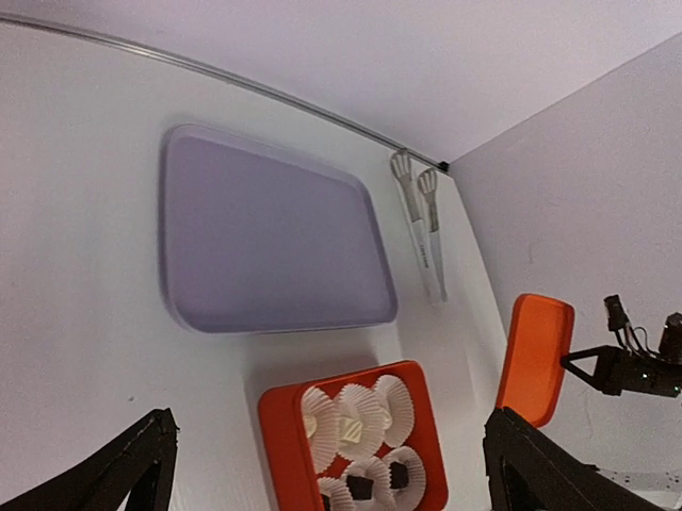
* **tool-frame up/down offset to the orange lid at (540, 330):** 18.9 cm down
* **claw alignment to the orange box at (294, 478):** 2.9 cm left; 18.7 cm down
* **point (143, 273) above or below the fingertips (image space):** above
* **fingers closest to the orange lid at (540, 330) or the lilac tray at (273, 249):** the lilac tray
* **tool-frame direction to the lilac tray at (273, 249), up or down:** down
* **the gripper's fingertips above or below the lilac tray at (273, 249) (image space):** below
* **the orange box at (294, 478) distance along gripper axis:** 8.7 cm
